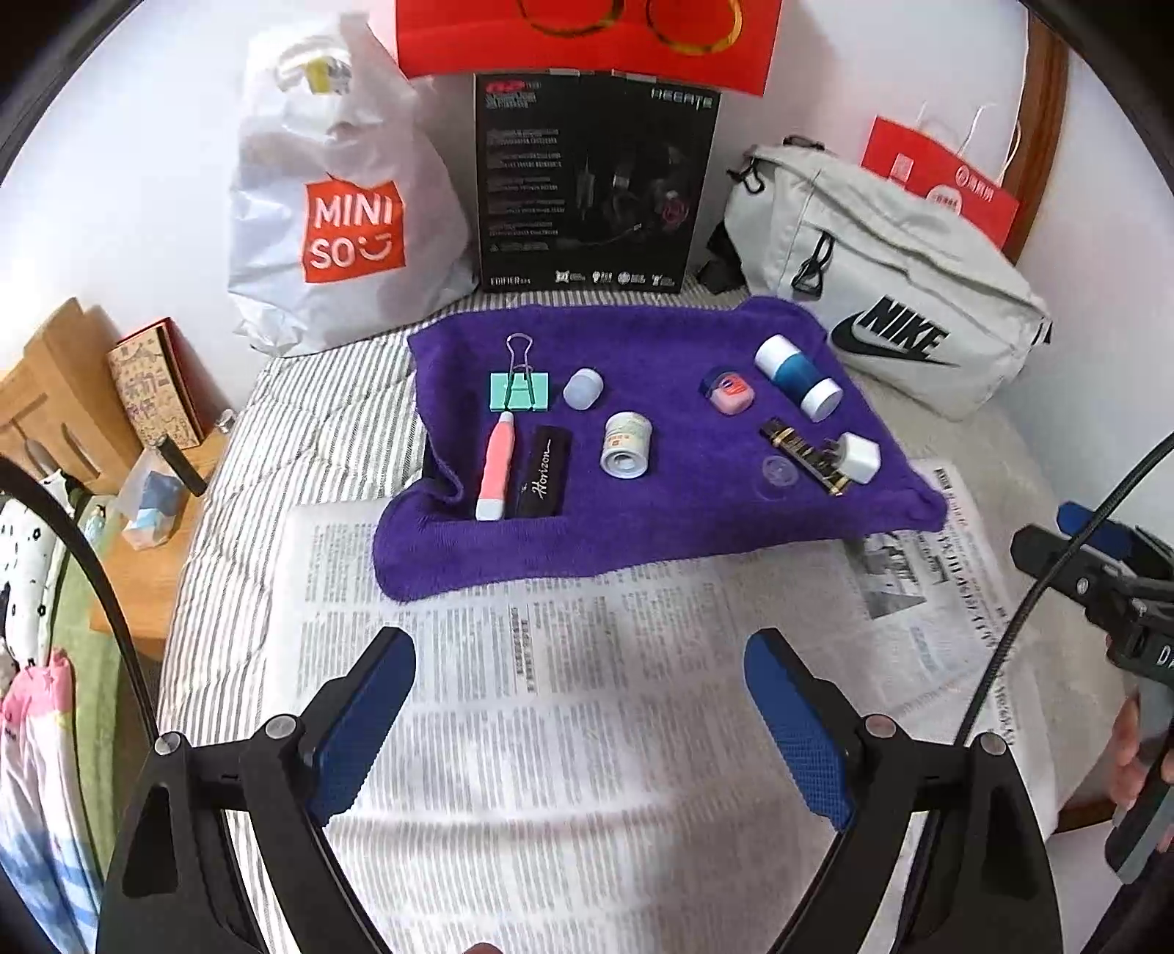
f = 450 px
Query: To slide the white Miniso bag at (x=344, y=227) to the horizontal centre of the photo, which way should it move, left or right?
A) right B) left
Result: A)
Query: Would a gripper starting at the left edge of the image have less or more risk of hitting the grey Nike bag at (x=894, y=309) than one at the right edge?
A) less B) more
Result: A)
